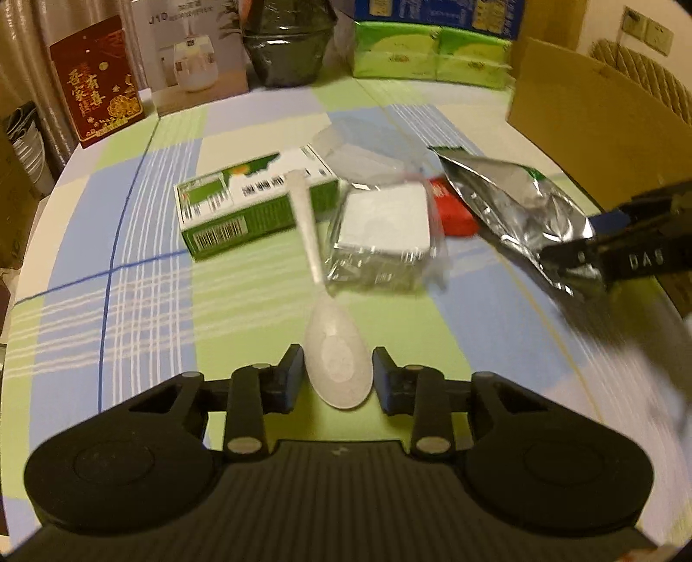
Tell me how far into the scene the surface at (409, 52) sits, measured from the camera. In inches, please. around 15.0 inches
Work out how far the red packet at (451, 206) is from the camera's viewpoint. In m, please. around 0.225 metres
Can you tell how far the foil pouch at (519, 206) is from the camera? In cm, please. around 19.8 centimetres
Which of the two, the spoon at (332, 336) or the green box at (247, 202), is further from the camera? the green box
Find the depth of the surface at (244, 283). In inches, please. around 8.0 inches
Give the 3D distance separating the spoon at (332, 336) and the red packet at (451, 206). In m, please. around 0.133 metres
